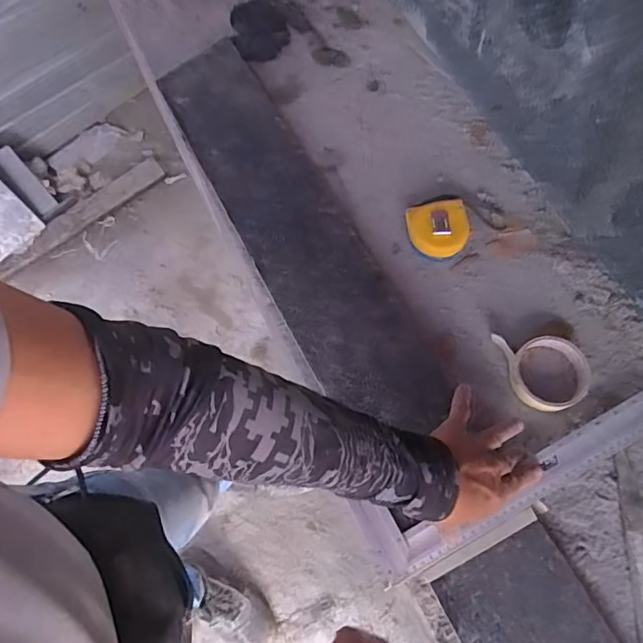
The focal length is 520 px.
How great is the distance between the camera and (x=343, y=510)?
1320 mm

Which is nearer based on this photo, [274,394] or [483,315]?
[274,394]

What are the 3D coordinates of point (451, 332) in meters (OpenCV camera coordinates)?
(0.159, 0.014, 0.632)

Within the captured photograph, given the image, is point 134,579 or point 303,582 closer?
point 134,579

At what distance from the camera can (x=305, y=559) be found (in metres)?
1.292

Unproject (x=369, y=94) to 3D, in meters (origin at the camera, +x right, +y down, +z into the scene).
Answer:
(0.074, -0.350, 0.793)

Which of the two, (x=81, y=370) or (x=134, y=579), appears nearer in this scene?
(x=81, y=370)

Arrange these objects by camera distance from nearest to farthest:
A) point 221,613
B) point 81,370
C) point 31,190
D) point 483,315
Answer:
point 81,370, point 483,315, point 221,613, point 31,190

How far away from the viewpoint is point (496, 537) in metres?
0.535

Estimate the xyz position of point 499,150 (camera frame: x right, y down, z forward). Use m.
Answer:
(0.252, -0.243, 0.731)

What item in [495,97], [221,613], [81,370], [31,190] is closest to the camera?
[81,370]

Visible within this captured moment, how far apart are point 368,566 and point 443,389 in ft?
2.818

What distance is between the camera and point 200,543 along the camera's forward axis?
1.305 metres

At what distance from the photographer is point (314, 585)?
1.274 metres

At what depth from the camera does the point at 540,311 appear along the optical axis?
64.6 cm

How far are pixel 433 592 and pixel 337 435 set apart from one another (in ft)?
0.964

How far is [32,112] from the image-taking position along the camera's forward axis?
158.9cm

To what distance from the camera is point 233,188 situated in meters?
0.715

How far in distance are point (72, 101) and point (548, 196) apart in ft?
5.032

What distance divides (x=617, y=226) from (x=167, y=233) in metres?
1.400

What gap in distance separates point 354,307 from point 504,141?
0.345 metres

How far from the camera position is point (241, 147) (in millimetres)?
748

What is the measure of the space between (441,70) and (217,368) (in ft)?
2.209
